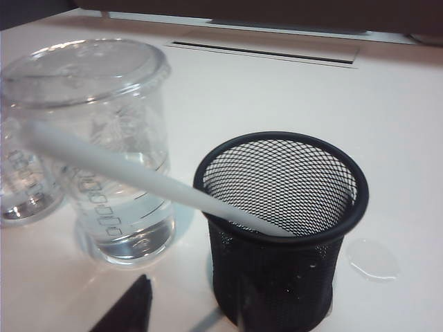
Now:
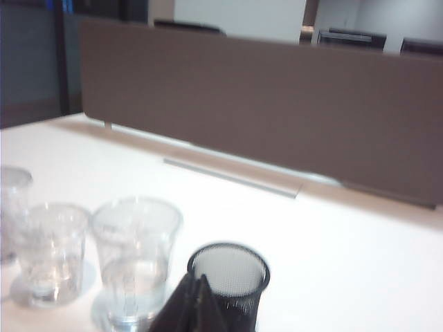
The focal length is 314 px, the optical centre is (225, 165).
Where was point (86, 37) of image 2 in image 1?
out of view
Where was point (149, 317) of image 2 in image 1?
[143, 229]
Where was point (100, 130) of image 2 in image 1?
[96, 21]
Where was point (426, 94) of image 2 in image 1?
out of view
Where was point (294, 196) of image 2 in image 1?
[350, 63]
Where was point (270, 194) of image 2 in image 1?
[316, 64]
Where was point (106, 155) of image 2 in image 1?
hidden
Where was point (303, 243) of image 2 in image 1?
[371, 117]
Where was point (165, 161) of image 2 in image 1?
[175, 43]
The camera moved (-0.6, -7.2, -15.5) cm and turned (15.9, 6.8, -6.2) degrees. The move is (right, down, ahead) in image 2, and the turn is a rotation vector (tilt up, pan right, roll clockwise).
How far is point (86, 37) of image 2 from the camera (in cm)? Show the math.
Same point in image 1: out of view, so can't triangulate
Estimated depth ~ 97.7 cm
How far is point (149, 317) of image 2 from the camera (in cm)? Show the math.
Same point in image 1: (143, 229)
Lens distortion: small
Corrected for the turn = (143, 229) rotated by (-15.9, -6.8, 6.2) degrees = (78, 320)
Disparity in x = 78 - 149 = -71 px
Pixels from centre = 78 - 225 = -147 px
Depth = (focal length * move right - pixels from centre * move ahead) / disparity = (314 * (-0.6) - (-147) * (-15.5)) / (-71) = (-188.4 - 2278.5) / (-71) = -2466.9 / (-71) = 34.7 cm
